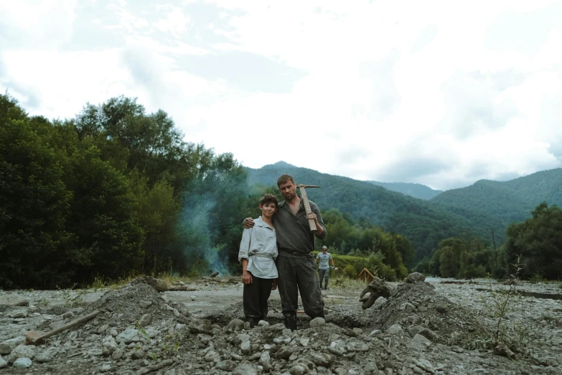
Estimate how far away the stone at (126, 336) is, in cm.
513.3
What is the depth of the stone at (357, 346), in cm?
425.0
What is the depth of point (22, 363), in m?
4.426
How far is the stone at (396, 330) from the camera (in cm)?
559.8
